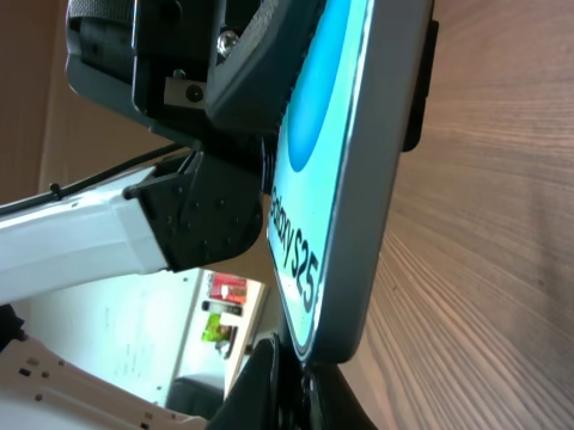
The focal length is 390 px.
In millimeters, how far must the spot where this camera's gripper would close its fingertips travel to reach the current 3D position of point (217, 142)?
144

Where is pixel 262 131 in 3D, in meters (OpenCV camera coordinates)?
(-0.007, -0.025, 0.115)

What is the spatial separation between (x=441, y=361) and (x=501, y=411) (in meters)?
0.07

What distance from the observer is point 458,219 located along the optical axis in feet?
1.10

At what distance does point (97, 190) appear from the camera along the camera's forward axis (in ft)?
0.76

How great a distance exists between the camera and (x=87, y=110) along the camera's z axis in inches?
31.96

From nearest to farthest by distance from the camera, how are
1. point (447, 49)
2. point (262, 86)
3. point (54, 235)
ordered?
point (262, 86) < point (54, 235) < point (447, 49)

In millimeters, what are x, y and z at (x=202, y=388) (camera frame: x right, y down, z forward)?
(-537, 1113, 2484)

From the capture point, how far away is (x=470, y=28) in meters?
0.40

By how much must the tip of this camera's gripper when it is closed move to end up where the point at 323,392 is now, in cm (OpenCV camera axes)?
(0.5, -0.4, -2.9)

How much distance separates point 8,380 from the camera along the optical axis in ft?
0.95

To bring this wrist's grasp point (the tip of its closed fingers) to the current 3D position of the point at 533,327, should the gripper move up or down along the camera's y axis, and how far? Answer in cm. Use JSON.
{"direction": "down", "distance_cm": 3.4}

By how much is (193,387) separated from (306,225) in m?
2.75

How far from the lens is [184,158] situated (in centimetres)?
23.0

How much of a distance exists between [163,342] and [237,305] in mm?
607

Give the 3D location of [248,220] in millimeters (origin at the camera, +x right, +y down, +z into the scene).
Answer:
(-22, 3, 219)

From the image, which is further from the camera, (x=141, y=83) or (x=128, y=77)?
(x=128, y=77)

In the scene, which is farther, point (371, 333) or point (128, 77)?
point (371, 333)

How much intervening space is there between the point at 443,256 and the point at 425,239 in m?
0.04

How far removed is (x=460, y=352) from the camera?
0.29 metres

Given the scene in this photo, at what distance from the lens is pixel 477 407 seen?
0.26 meters

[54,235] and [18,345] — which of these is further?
[18,345]

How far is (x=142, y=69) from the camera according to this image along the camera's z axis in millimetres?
129

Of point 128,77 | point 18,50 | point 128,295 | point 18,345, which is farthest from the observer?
point 128,295

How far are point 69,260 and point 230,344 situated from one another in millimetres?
2237

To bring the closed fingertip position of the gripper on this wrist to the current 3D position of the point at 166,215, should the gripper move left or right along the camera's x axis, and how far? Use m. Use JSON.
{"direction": "left", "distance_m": 0.069}

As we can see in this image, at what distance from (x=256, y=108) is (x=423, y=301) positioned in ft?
1.01
